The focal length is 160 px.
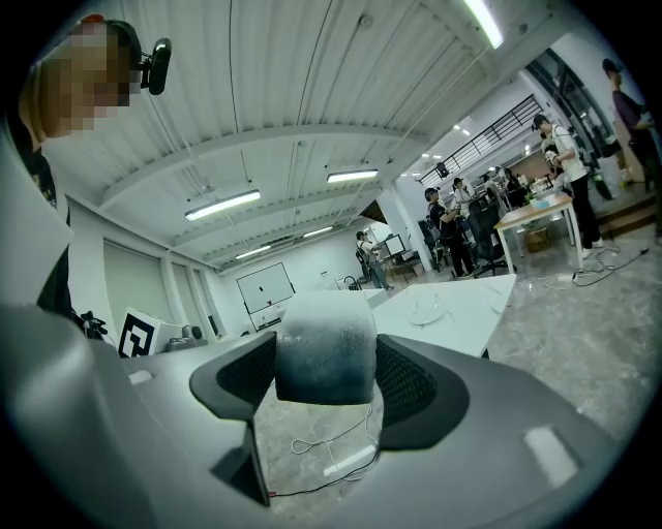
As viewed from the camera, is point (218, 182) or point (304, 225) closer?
point (218, 182)

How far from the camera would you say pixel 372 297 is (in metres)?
1.94

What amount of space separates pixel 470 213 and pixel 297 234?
4301mm

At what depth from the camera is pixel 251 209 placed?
3.09m

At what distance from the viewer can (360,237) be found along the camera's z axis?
12.487 ft

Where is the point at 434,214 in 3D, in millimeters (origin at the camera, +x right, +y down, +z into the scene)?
(1750, -772, 2263)

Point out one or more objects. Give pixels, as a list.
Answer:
- small white block (324, 346)

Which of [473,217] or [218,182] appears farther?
[218,182]

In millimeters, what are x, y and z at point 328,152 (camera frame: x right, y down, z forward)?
(-21, -1843, 2349)

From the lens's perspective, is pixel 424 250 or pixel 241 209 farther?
pixel 424 250

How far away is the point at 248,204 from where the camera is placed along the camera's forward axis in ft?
9.32

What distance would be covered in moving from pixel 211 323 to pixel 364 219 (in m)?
6.05

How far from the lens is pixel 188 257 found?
11.181 feet

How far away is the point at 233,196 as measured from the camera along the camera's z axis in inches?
78.69

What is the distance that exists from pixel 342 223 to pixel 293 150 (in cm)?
340.6

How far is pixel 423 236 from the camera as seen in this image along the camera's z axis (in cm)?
388.4

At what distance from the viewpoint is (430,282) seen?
2949 mm

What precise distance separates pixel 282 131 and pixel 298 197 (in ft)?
6.52
